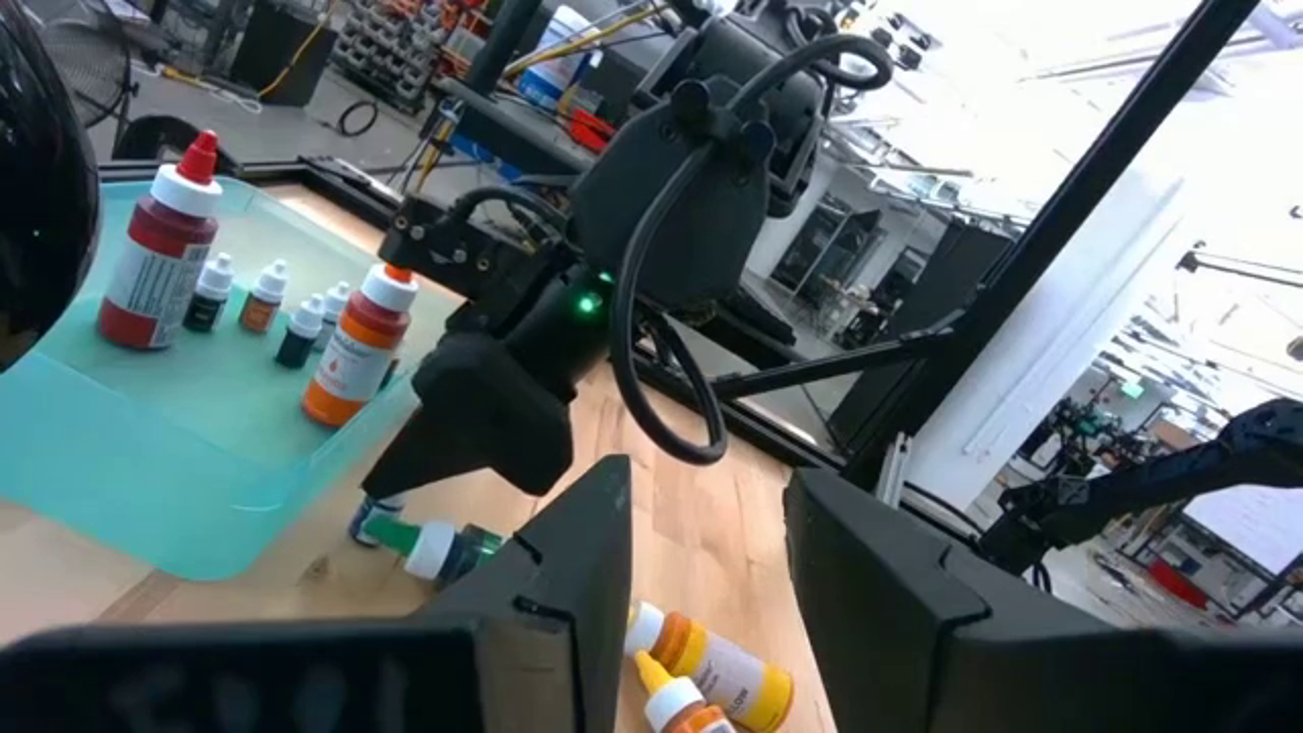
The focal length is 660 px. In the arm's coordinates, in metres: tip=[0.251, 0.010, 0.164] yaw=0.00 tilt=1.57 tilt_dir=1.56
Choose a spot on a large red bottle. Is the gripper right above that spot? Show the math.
Large red bottle: at (161, 257)
Going straight down, the gripper lands: below the image
Gap right in the image ~ -0.227 m
Gap up in the image ~ 0.245 m
Image right, in the arm's axes = (cos(yaw), sin(yaw)) = (cos(0.00), sin(0.00)) = (1.000, 0.000)
Image up, in the arm's axes = (-sin(yaw), cos(yaw)) = (0.000, 1.000)
Move = gap right * image right + gap up * image up = -0.227 * (1.000, 0.000) + 0.245 * (0.000, 1.000) = (-0.227, 0.245) m
Goal = tip + move = (0.251, 0.010) + (-0.227, 0.245) = (0.024, 0.255) m
Length of the move = sqrt((-0.227)**2 + 0.245**2) = 0.334 m
Lined up (within 0.02 m)? 0.334 >= 0.02, so no
